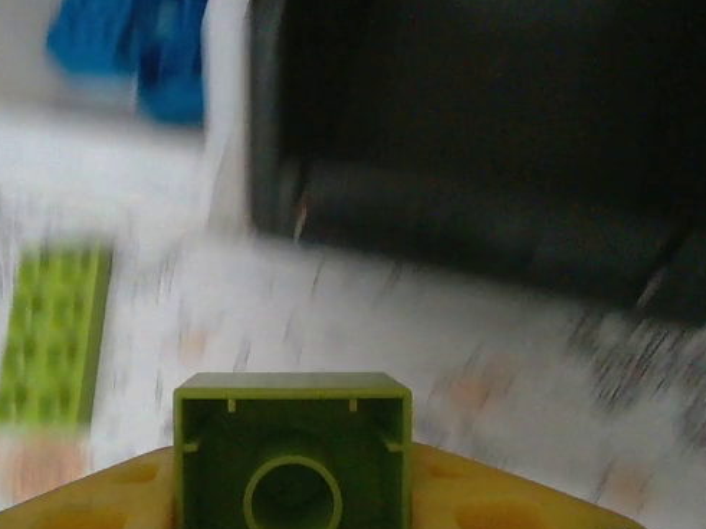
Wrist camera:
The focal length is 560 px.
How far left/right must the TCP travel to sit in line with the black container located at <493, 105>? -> 72 millimetres right.
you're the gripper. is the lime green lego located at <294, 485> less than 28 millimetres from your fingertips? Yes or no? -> Yes.
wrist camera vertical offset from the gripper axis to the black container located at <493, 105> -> 39 millimetres up.
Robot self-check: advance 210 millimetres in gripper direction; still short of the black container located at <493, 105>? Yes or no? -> No.
